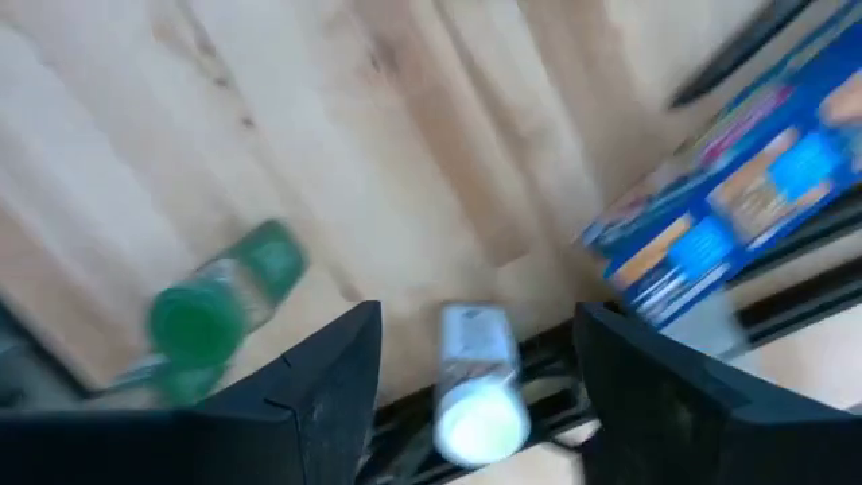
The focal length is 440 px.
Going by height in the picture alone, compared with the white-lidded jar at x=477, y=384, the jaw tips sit higher.
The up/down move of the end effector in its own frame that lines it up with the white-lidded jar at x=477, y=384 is 90 millimetres down.
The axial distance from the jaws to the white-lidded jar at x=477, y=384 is 88 millimetres.
